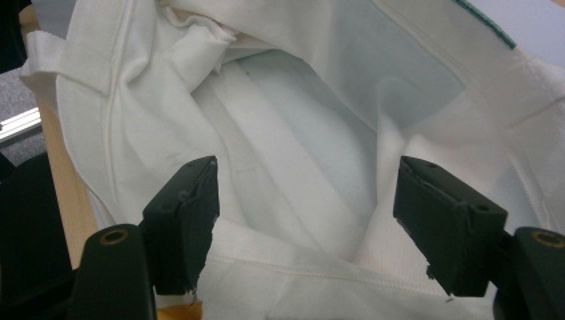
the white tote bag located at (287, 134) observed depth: 24.5 cm
